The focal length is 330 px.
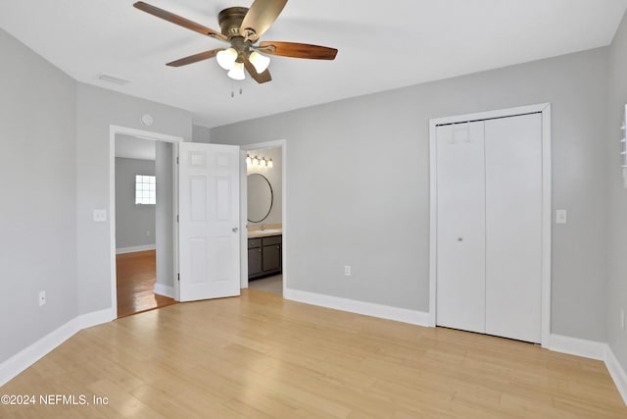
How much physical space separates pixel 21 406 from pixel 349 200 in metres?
3.18

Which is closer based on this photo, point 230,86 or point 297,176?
point 230,86

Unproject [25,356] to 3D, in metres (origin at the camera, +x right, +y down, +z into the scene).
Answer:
(-2.20, 1.12, 2.54)

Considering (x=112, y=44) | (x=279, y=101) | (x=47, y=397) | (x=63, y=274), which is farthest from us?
(x=279, y=101)

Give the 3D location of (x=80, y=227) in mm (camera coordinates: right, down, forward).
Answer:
(-2341, 177, 3340)

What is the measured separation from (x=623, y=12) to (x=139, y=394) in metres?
4.01

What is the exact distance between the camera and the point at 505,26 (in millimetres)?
2318

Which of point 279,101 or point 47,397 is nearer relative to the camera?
point 47,397

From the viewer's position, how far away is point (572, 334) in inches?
108

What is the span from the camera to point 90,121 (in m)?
3.44

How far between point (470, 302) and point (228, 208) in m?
3.13

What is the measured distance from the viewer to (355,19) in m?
2.23

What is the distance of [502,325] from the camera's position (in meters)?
3.04

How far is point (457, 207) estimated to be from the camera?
10.7 feet

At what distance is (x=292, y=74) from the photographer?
3.14 meters

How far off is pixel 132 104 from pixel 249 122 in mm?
1531

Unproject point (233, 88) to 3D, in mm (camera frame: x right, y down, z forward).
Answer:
(-855, -1291, 3555)

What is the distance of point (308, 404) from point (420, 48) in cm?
272

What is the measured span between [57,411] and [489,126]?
390 centimetres

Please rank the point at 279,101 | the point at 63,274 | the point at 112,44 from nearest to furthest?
the point at 112,44, the point at 63,274, the point at 279,101

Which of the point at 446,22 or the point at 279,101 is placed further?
the point at 279,101

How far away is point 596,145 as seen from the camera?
2.65 m

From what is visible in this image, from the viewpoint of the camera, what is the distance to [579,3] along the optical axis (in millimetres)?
2057
